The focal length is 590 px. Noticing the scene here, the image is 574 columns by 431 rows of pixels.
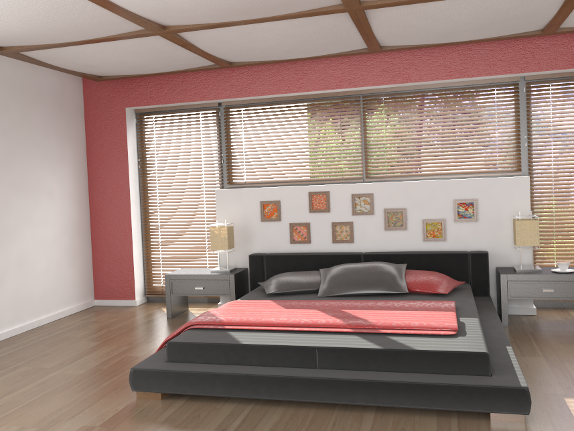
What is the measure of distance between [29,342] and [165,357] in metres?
1.89

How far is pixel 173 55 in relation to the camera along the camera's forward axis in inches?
195

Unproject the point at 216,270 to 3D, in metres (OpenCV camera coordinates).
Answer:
(-0.67, 0.52, 5.61)

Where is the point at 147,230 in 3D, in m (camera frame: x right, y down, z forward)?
(-1.52, 0.16, 6.46)

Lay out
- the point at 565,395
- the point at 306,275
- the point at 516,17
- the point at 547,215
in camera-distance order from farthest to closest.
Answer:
the point at 547,215 → the point at 306,275 → the point at 516,17 → the point at 565,395

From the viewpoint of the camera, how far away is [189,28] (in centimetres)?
418

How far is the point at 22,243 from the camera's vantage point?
5331 mm

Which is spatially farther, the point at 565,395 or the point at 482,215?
the point at 482,215

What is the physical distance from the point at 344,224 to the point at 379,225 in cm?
32

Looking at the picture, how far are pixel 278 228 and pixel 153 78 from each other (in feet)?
6.72

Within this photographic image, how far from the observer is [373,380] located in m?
3.14

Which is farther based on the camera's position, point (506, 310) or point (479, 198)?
point (479, 198)

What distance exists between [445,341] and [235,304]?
1.69 m

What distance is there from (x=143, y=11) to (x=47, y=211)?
272 cm

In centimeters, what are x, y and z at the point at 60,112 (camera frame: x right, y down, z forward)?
(-229, -103, 592)

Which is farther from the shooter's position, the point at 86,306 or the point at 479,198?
the point at 86,306

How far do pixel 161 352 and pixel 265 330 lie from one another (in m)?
0.68

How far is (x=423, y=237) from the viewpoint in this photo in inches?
213

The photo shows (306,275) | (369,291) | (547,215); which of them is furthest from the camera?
(547,215)

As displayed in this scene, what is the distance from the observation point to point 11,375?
4.04 meters

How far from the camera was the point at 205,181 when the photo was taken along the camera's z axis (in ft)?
20.3

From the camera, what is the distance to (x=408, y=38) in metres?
4.76

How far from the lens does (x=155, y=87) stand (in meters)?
6.09
